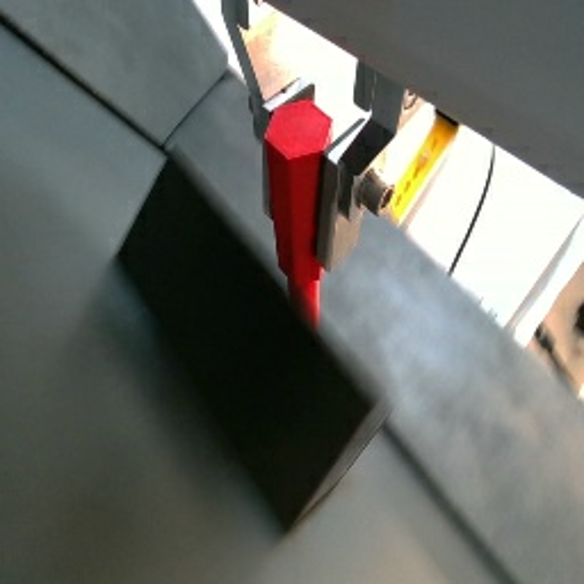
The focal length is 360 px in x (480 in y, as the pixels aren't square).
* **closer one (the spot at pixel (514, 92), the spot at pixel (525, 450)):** The spot at pixel (514, 92).
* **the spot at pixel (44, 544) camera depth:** 6.5 cm.
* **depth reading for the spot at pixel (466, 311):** 41.5 cm.
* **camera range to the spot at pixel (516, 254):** 48.4 cm.
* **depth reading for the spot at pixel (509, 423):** 34.7 cm.
